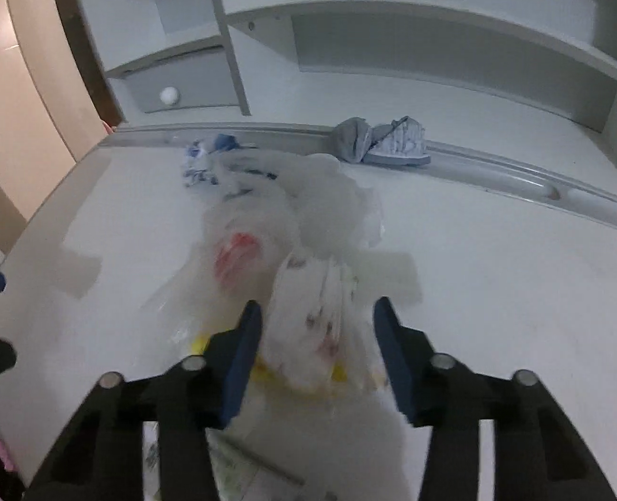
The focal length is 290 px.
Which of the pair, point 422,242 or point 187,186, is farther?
point 187,186

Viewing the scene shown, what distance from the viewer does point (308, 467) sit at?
100 millimetres

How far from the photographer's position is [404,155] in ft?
0.651

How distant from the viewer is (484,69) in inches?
10.19

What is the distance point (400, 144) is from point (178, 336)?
19.4 cm

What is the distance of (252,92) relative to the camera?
0.282 metres

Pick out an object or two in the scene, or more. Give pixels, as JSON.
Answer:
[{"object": "crumpled white wrapper", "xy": [317, 334]}]

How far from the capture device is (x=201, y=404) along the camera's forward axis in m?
0.064

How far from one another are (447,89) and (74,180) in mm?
498

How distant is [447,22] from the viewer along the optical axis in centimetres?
23.3

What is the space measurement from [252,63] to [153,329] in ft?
0.900

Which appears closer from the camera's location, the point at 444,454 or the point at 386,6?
the point at 444,454

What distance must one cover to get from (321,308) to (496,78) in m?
0.364

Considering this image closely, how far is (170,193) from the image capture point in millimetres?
225

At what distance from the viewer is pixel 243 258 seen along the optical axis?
131 millimetres

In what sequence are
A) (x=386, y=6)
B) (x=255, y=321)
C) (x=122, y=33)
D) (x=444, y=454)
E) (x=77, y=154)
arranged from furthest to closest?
(x=77, y=154)
(x=122, y=33)
(x=386, y=6)
(x=255, y=321)
(x=444, y=454)

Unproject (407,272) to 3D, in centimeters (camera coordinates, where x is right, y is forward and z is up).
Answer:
(5.4, 15.3, -1.3)

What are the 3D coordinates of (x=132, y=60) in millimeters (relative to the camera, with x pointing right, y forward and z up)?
(-239, 271, 248)
